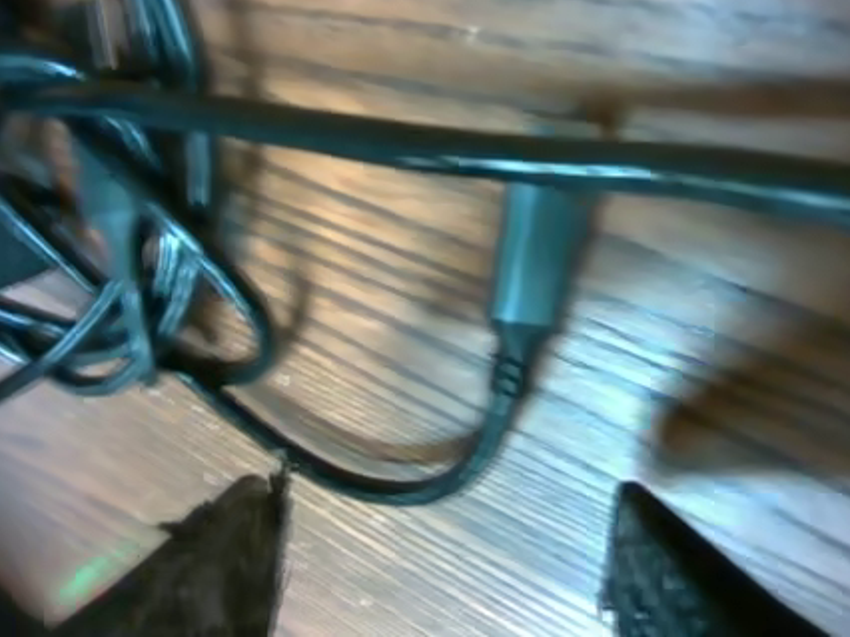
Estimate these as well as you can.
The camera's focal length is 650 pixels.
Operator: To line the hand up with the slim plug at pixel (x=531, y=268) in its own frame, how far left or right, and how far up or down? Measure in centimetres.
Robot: right by 1.1 cm; up by 3.4 cm
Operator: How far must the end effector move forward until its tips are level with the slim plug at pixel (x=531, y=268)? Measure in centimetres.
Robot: roughly 1.1 cm
